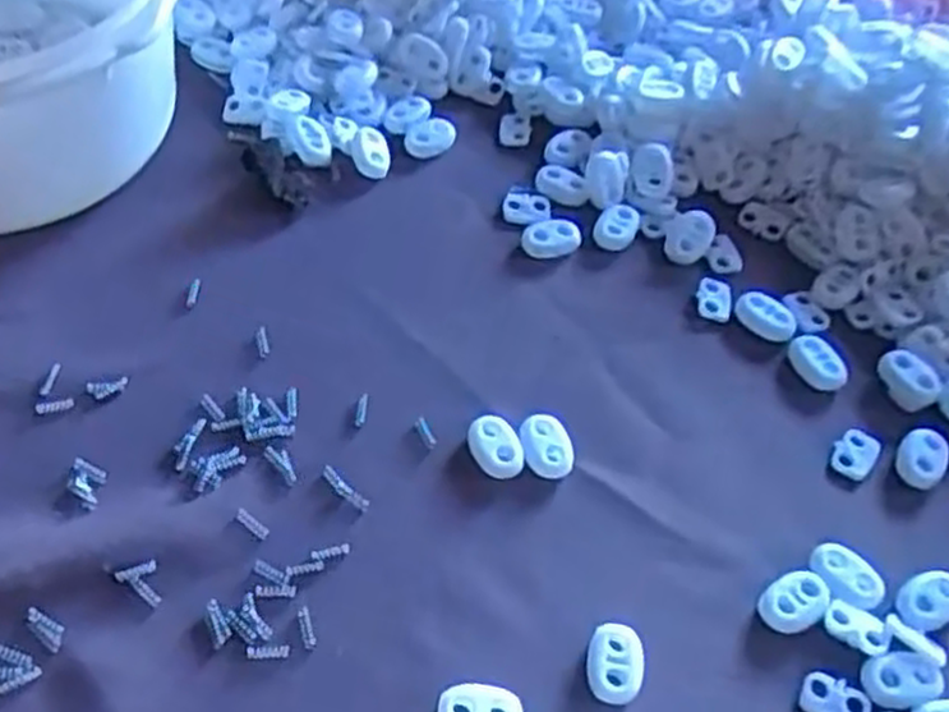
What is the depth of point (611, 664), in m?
0.271
